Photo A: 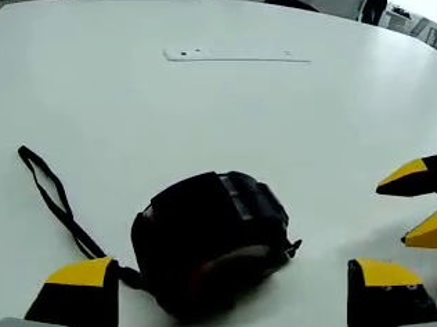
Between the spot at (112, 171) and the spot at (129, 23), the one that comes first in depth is the spot at (112, 171).
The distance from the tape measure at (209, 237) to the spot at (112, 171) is one hundred fifty-three millimetres.
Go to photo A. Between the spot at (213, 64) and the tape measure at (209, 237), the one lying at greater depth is the spot at (213, 64).
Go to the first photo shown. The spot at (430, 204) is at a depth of two hundred seventy-two millimetres.
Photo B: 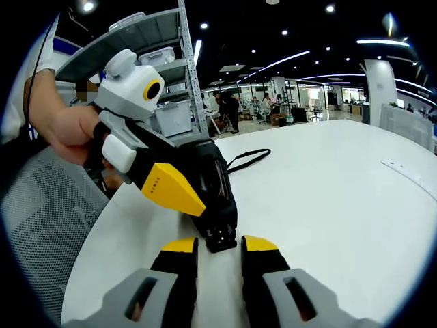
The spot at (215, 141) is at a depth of five hundred seven millimetres.
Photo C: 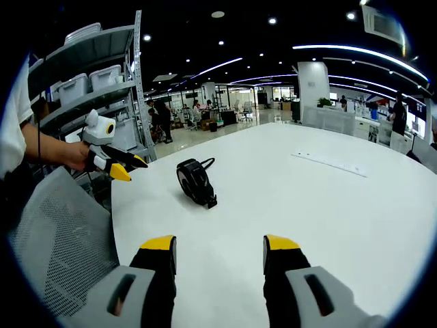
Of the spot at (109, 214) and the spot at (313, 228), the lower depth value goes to the spot at (313, 228).
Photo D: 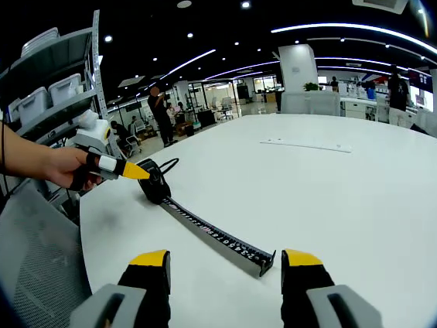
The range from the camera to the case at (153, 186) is three hundred seven millimetres.
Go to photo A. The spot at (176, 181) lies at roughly two hundred fifty-five millimetres from the camera.
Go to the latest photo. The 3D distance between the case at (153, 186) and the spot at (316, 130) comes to six hundred millimetres.
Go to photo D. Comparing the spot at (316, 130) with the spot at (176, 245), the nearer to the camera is the spot at (176, 245).
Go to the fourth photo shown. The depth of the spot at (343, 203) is one hundred ninety-five millimetres.
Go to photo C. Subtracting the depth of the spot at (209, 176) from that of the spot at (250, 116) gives four thousand four hundred thirty-one millimetres.
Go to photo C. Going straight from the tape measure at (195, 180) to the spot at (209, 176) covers one hundred thirty-three millimetres.
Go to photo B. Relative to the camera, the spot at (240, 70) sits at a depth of four thousand six hundred forty-five millimetres.
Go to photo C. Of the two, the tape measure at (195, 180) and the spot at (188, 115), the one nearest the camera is the tape measure at (195, 180).
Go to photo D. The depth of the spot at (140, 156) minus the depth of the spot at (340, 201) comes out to three thousand four hundred eight millimetres.
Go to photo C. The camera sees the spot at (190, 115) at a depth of four thousand nine hundred fourteen millimetres.
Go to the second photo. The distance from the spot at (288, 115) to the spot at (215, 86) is three thousand one hundred forty-eight millimetres.
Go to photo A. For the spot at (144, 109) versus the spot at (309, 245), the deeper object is the spot at (144, 109).
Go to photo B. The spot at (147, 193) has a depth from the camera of ninety-six millimetres.
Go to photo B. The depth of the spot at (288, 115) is three thousand eight hundred eighty-eight millimetres.
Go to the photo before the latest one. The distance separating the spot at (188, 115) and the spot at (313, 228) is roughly five thousand four hundred ninety-three millimetres.
